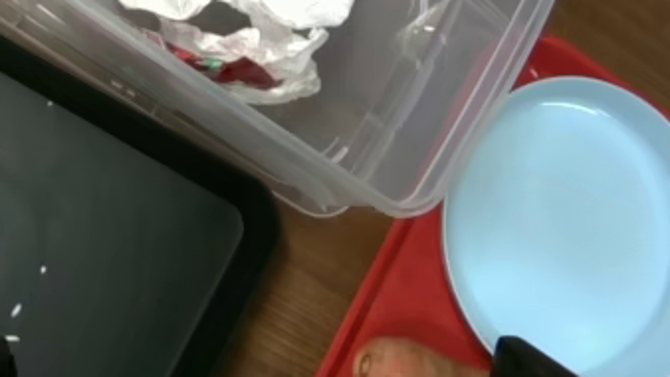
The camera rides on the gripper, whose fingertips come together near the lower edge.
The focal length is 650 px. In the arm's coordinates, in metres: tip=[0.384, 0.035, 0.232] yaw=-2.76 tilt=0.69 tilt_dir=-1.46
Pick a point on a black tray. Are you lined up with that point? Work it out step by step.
Black tray: at (121, 251)
Where the gripper would land if lowered straight down: (150, 301)
Error right in the picture ≈ -0.016 m
Error up in the picture ≈ 0.025 m
Picture right, in the arm's axes = (cos(yaw), sin(yaw)) = (cos(-2.76), sin(-2.76)) = (-0.928, -0.372)
Picture up, in the arm's axes = (-sin(yaw), cos(yaw)) = (0.372, -0.928)
Move = error right × picture right + error up × picture up = -0.016 × (-0.928, -0.372) + 0.025 × (0.372, -0.928) = (0.024, -0.017) m
Goal = tip + move = (0.384, 0.035) + (0.024, -0.017) = (0.408, 0.018) m
Length of the move = √(0.024² + (-0.017)²) = 0.029 m
Lined up (within 0.02 m)? 0.029 ≥ 0.02, so no
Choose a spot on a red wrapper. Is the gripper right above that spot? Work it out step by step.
Red wrapper: at (248, 72)
Where the gripper would land if lowered straight down: (150, 301)
Error right in the picture ≈ 0.030 m
Error up in the picture ≈ 0.097 m
Picture right, in the arm's axes = (cos(yaw), sin(yaw)) = (cos(-2.76), sin(-2.76)) = (-0.928, -0.372)
Picture up, in the arm's axes = (-sin(yaw), cos(yaw)) = (0.372, -0.928)
Move = error right × picture right + error up × picture up = 0.030 × (-0.928, -0.372) + 0.097 × (0.372, -0.928) = (0.008, -0.101) m
Goal = tip + move = (0.384, 0.035) + (0.008, -0.101) = (0.392, -0.066) m
Length of the move = √(0.008² + (-0.101)²) = 0.101 m
Lined up (within 0.02 m)? 0.101 ≥ 0.02, so no
